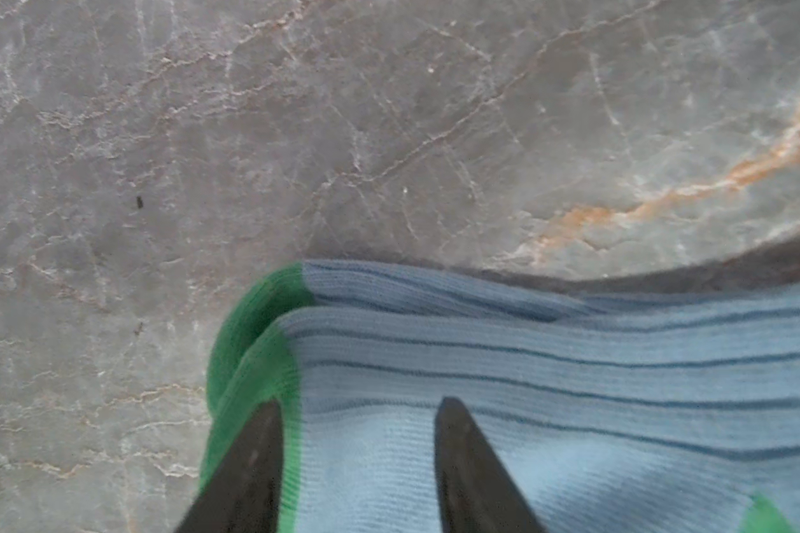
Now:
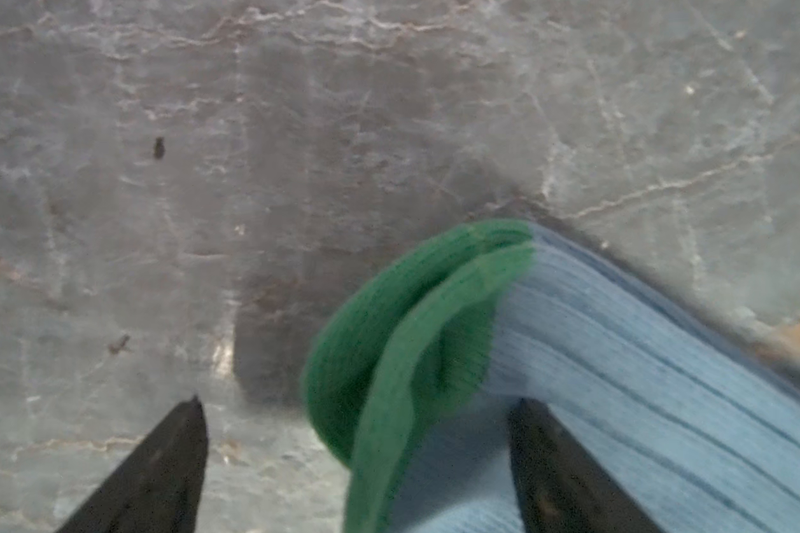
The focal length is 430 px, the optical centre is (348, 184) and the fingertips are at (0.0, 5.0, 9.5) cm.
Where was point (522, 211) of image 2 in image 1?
[346, 182]
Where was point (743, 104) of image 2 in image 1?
[470, 67]
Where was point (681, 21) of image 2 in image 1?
[412, 29]
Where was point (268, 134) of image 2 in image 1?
[192, 177]
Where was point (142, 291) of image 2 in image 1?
[145, 291]
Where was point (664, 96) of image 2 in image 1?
[415, 80]
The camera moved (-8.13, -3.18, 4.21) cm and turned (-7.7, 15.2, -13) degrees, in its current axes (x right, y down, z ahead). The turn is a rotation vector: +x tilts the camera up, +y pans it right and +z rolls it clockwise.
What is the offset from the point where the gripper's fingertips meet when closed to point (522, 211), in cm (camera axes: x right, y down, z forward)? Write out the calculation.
In image 1: (346, 182)
Lens distortion: small
Without the rotation = (346, 182) rotated by (7.7, -15.2, 13) degrees = (237, 109)
Shift in x = 237 − 522 = -285 px
Pixels from centre = 237 − 348 = -111 px
Depth = (focal length × move right − pixels from centre × move ahead) / shift = (430 × (-8.13) − (-111) × 4.21) / (-285) = (-3495.9 − (-467.31)) / (-285) = -3028.59 / (-285) = 10.6 cm
Right of the camera = (x − centre x) × depth / focal length = (522 − 348) × 10.6 / 430 = 4.3 cm
Down from the camera = (y − centre y) × depth / focal length = (211 − 184) × 10.6 / 430 = 0.7 cm
Offset = (right, down, depth) − fingertips = (4.3, 0.7, 10.6) − (0.0, 5.0, 9.5) = (4.3, -4.3, 1.1) cm
Would the fingertips close on that exact spot? no
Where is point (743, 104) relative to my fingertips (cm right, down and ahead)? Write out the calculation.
In image 1: (470, 67)
Lens distortion: small
Without the rotation = (470, 67) rotated by (7.7, -15.2, 13) degrees = (385, 28)
Shift in x = 385 − 743 = -358 px
Pixels from centre = 385 − 348 = 37 px
Depth = (focal length × move right − pixels from centre × move ahead) / shift = (430 × (-8.13) − 37 × 4.21) / (-358) = (-3495.9 − 155.77) / (-358) = -3651.67 / (-358) = 10.2 cm
Right of the camera = (x − centre x) × depth / focal length = (743 − 348) × 10.2 / 430 = 9.4 cm
Down from the camera = (y − centre y) × depth / focal length = (104 − 184) × 10.2 / 430 = -1.9 cm
Offset = (right, down, depth) − fingertips = (9.4, -1.9, 10.2) − (0.0, 5.0, 9.5) = (9.4, -6.9, 0.7) cm
Would the fingertips close on that exact spot? no
